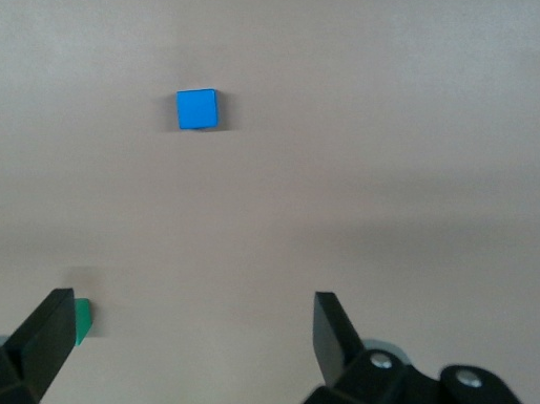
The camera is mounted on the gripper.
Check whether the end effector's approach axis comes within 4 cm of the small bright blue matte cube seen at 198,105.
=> nope
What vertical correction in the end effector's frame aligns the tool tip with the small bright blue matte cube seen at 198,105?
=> up by 8.0 cm
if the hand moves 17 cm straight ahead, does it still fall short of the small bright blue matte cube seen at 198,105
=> yep
